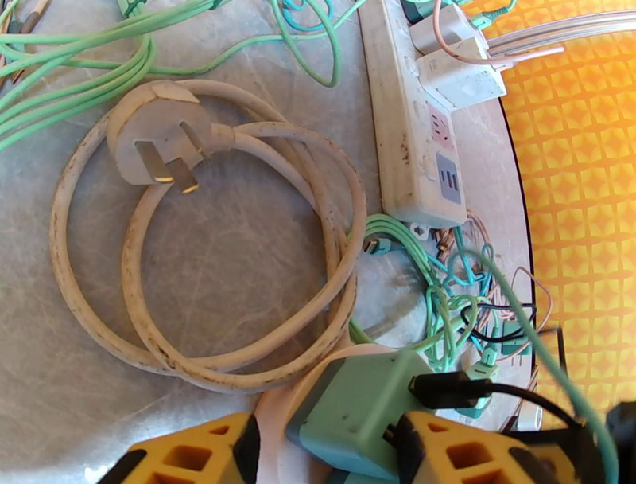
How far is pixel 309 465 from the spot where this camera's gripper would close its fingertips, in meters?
0.031

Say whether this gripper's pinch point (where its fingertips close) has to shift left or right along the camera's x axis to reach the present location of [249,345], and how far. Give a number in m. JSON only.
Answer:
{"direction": "left", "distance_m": 0.032}

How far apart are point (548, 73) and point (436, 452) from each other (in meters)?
0.803

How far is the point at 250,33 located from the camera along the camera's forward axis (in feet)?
0.499

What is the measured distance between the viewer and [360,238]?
0.163 m

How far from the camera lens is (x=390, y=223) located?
21.1 cm

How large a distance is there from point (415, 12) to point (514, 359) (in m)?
0.481

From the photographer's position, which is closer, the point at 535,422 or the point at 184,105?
the point at 184,105

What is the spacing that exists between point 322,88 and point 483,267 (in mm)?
247

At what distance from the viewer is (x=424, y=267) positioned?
0.758 feet

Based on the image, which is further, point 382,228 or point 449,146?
point 449,146

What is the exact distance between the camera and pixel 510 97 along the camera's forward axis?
1.968ft

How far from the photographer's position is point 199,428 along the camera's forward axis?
7.3 cm

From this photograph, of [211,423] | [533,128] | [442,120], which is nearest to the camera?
[211,423]

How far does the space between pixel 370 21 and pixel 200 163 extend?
19.7cm

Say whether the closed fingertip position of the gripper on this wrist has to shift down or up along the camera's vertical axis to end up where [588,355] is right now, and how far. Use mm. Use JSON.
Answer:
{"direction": "down", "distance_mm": 164}

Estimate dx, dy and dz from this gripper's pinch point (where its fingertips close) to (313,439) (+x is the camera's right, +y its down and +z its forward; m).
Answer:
(-0.005, 0.008, 0.002)

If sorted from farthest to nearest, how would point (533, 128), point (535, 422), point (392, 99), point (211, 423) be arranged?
point (533, 128), point (535, 422), point (392, 99), point (211, 423)

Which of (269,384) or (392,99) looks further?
(392,99)

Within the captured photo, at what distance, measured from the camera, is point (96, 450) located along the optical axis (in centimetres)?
8.6

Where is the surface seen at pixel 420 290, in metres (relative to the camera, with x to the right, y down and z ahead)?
(0.074, 0.026, 0.242)

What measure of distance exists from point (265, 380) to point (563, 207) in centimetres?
69.0

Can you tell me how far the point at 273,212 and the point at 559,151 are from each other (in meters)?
0.680

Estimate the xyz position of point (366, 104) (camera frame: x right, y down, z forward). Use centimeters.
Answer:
(3.2, -10.6, 21.7)

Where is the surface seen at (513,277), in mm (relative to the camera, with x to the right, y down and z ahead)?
(290, 32, 442)

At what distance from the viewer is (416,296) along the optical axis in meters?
0.239

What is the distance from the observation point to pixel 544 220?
1.908 feet
